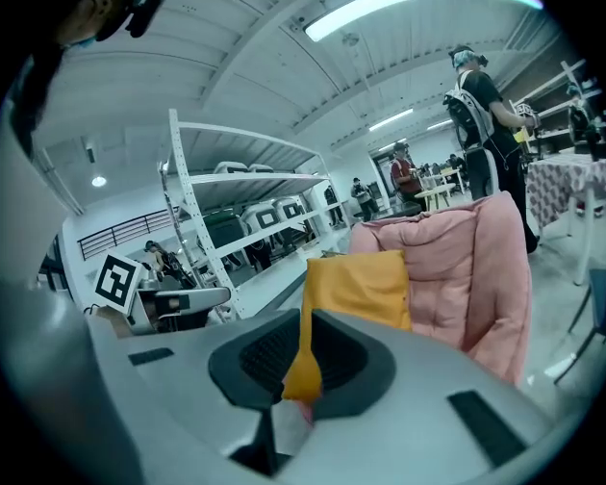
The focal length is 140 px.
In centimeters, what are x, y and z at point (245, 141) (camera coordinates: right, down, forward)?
(-52.2, -90.7, 110.7)

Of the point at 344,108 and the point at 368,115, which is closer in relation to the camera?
the point at 344,108

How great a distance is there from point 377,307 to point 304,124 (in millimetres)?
3332

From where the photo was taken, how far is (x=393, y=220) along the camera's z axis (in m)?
0.539

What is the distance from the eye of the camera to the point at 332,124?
296.0 cm

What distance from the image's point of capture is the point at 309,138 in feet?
10.819

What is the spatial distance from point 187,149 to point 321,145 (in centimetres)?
420.6

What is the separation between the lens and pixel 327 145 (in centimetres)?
416.2

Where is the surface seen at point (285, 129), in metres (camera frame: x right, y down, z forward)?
(-0.372, -2.288, 2.482)

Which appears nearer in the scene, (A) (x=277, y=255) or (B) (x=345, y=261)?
(B) (x=345, y=261)

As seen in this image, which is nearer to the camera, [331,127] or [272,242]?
[272,242]

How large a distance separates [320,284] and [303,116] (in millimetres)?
3266

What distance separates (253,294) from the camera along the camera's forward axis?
3.172ft

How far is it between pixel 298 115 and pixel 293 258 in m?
2.740

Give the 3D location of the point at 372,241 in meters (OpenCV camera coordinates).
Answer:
(0.304, -0.006, 0.596)

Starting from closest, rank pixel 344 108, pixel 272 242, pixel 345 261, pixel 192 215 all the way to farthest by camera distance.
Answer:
pixel 345 261 < pixel 192 215 < pixel 272 242 < pixel 344 108

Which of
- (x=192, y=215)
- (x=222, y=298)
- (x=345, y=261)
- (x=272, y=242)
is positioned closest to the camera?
(x=222, y=298)

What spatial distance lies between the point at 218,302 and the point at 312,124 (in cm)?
339.9

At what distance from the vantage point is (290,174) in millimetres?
1311

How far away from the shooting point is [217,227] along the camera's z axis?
2.781 feet

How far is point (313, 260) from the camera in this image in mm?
590

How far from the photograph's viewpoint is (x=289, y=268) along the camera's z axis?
4.273 feet

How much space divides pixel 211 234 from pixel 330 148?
4.848 m
